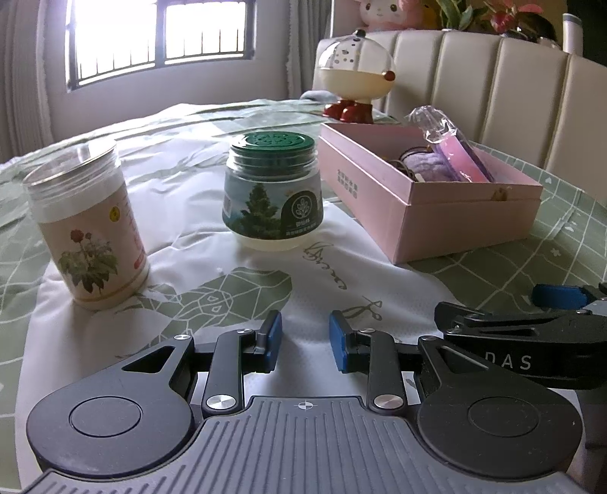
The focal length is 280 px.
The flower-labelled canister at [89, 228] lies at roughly 13.2 centimetres from the camera.
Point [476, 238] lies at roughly 22.4 centimetres from the camera.
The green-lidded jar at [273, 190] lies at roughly 19.1 centimetres from the camera.
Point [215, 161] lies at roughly 37.8 centimetres from the camera.
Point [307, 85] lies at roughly 179.6 centimetres from the camera.
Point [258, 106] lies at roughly 88.1 centimetres from the camera.
